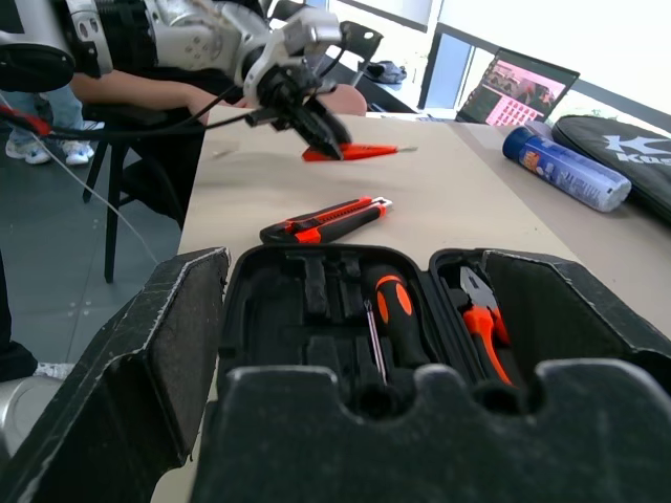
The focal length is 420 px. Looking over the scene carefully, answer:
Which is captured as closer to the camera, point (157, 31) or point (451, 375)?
point (451, 375)

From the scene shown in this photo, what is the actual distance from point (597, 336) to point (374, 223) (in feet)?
1.188

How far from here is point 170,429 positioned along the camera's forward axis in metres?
0.064

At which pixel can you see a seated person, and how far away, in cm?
[157,93], 90.7 cm

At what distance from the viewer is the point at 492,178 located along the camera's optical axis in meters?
0.552

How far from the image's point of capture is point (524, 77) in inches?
40.52

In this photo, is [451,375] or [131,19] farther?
[131,19]

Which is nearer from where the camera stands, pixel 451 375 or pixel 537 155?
pixel 451 375

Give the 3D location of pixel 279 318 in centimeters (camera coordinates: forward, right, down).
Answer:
(28.9, -3.9, 4.9)

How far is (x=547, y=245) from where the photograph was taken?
16.99 inches

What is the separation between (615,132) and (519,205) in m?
0.298

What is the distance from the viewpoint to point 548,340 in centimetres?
7.4

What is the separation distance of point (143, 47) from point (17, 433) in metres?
0.312

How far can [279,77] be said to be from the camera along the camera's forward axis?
37.3 centimetres

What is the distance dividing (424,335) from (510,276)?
0.628ft

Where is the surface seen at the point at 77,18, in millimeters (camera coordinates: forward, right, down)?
(301, -189, -167)

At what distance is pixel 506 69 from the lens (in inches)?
43.13

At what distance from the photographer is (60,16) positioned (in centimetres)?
29.4
